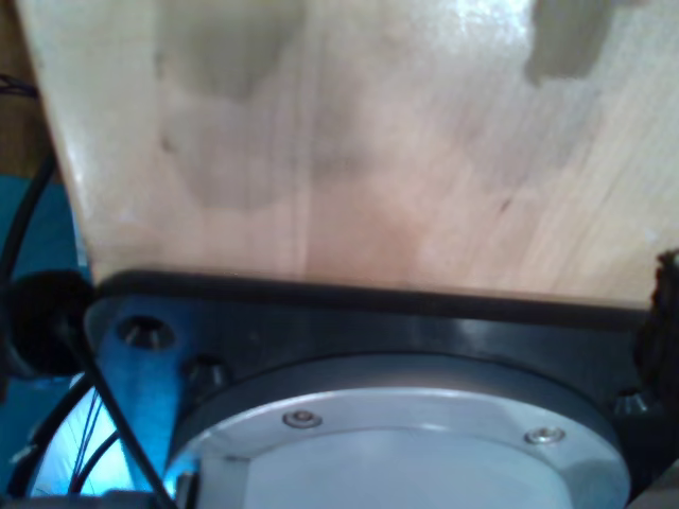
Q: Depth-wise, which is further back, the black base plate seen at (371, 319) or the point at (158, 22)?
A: Looks like the black base plate seen at (371, 319).
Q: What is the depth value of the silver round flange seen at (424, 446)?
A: I'd estimate 13.6 cm.
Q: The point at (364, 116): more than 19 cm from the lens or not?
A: no
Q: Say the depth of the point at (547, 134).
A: Around 10.6 cm.
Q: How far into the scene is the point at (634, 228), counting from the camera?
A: It's about 12.0 cm away.
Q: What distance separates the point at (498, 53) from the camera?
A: Maybe 9.6 cm.
